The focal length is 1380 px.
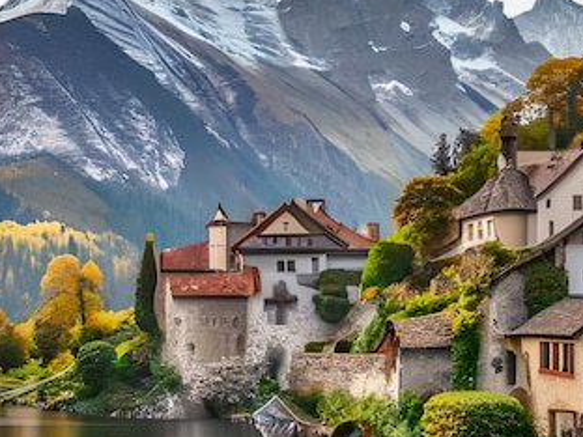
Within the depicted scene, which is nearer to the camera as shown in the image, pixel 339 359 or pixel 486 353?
pixel 486 353

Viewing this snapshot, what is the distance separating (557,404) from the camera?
52.2 meters

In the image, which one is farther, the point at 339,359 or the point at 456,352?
the point at 339,359

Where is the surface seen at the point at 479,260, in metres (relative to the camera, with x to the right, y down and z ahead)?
(8.67, 1.94, 63.64)

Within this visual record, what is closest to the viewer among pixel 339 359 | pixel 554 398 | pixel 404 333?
pixel 554 398

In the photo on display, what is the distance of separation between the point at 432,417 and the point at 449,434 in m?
1.31

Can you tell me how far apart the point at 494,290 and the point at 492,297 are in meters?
0.35

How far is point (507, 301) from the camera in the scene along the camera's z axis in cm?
5839

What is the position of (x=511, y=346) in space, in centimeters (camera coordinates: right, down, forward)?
(917, 534, 5741)

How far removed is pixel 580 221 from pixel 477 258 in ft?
18.9

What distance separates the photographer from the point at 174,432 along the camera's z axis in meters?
76.8

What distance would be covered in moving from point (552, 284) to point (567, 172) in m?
17.6

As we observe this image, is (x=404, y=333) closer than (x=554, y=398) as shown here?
No

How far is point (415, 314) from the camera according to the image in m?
67.2

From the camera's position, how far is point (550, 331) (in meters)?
53.1

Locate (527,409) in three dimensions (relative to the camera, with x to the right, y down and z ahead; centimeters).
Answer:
(947, 768, 5503)

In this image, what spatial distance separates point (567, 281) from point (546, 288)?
1220 mm

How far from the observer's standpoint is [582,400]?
50.0 metres

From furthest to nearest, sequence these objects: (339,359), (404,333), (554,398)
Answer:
(339,359) → (404,333) → (554,398)

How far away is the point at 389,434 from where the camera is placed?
61817mm

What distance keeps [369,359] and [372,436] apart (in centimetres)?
510

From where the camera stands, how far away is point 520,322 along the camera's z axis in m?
58.2

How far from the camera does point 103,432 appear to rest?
7720 centimetres
